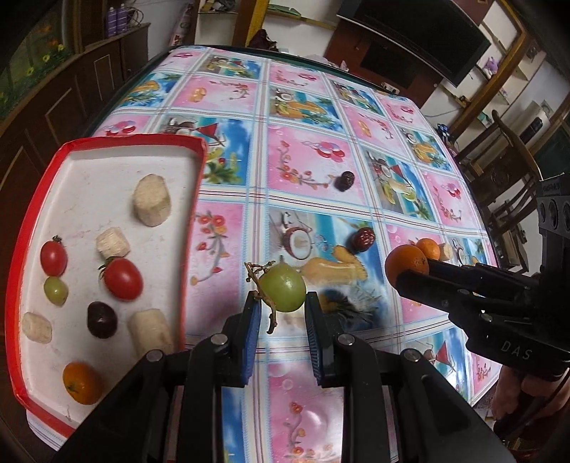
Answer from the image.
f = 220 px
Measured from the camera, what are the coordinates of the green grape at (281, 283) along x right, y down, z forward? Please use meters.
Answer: 0.000, 0.023, 0.116
